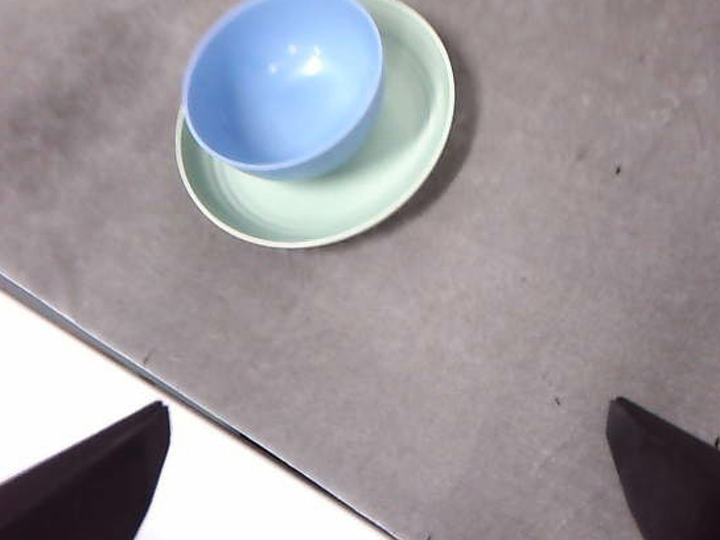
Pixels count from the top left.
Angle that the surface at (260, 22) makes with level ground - 63 deg
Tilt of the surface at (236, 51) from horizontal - 60 deg
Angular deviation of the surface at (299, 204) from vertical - 87 deg
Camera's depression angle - 65 deg
